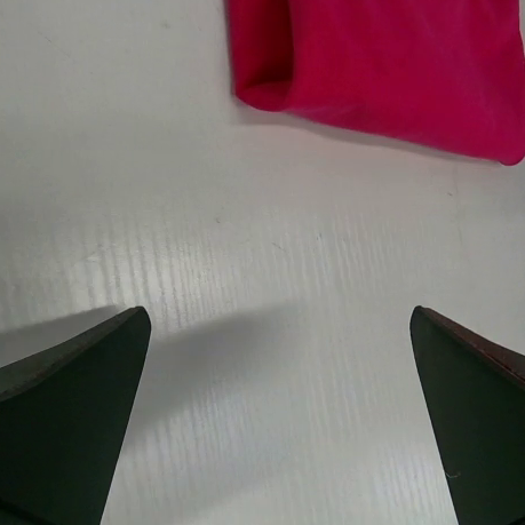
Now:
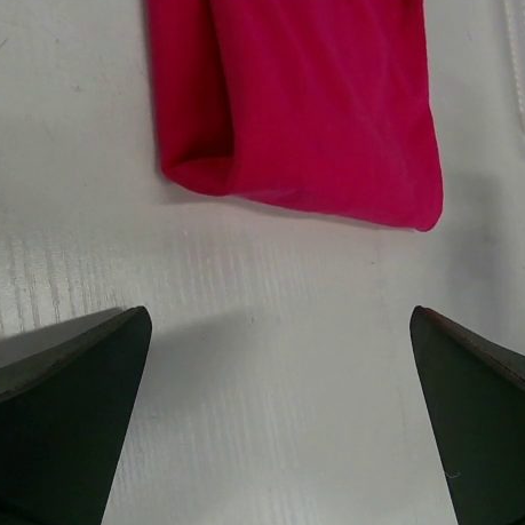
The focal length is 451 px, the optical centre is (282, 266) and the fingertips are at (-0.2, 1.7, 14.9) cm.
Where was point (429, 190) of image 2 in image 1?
[514, 120]
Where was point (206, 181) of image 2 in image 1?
[269, 99]
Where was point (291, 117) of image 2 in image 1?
[350, 40]
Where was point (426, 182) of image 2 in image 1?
[510, 111]
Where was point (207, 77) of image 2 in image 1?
[275, 9]
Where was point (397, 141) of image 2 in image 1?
[477, 68]
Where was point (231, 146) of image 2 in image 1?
[291, 67]
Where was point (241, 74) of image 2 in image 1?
[302, 1]
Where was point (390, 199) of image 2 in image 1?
[464, 125]
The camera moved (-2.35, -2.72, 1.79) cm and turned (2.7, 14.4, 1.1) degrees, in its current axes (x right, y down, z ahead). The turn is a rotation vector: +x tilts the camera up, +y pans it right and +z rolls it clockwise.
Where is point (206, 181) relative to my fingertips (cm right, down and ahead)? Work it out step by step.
In image 1: (269, 99)
Lens distortion: small
Without the rotation = (269, 99) rotated by (-2.7, -14.4, -1.1) degrees = (150, 118)
Shift in y = 118 − 181 = -63 px
Pixels from centre = 118 − 266 = -148 px
Depth = (focal length × move down − pixels from centre × move ahead) / shift = (451 × (-2.72) − (-148) × 1.79) / (-63) = (-1226.72 − (-264.92)) / (-63) = -961.8 / (-63) = 15.3 cm
Right of the camera = (x − centre x) × depth / focal length = (206 − 282) × 15.3 / 451 = -2.6 cm
Down from the camera = (y − centre y) × depth / focal length = (181 − 266) × 15.3 / 451 = -2.9 cm
From the fingertips = (right, down, depth) − fingertips = (-2.6, -2.9, 15.3) − (-0.2, 1.7, 14.9) = (-2.4, -4.6, 0.4) cm
Would closing now pinch that exact spot? no
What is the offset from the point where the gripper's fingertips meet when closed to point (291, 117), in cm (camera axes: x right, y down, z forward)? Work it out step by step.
In image 1: (350, 40)
Lens distortion: small
Without the rotation = (350, 40) rotated by (-2.7, -14.4, -1.1) degrees = (232, 67)
Shift in x = 232 − 291 = -59 px
Pixels from centre = 232 − 282 = -50 px
Depth = (focal length × move right − pixels from centre × move ahead) / shift = (451 × (-2.35) − (-50) × 1.79) / (-59) = (-1059.85 − (-89.5)) / (-59) = -970.35 / (-59) = 16.4 cm
Right of the camera = (x − centre x) × depth / focal length = (291 − 282) × 16.4 / 451 = 0.3 cm
Down from the camera = (y − centre y) × depth / focal length = (117 − 266) × 16.4 / 451 = -5.4 cm
From the fingertips = (right, down, depth) − fingertips = (0.3, -5.4, 16.4) − (-0.2, 1.7, 14.9) = (0.5, -7.1, 1.5) cm
Would closing now pinch that exact spot? no
